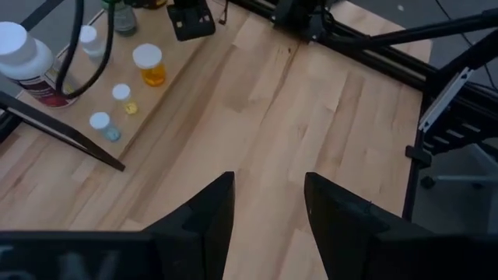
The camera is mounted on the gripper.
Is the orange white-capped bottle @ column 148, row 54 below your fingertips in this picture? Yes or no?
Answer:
No.
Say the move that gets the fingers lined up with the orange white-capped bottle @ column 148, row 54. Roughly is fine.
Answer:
Slide 18 cm left and 5 cm up.
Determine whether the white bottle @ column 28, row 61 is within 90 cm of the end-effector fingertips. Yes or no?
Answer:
Yes
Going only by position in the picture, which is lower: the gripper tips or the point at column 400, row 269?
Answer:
The point at column 400, row 269 is lower in the picture.
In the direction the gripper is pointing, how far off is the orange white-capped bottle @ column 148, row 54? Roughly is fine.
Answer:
Around 34 cm forward.
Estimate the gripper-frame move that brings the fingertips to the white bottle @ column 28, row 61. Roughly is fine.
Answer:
It's 30 cm left, 4 cm up and 25 cm forward in the gripper's frame.
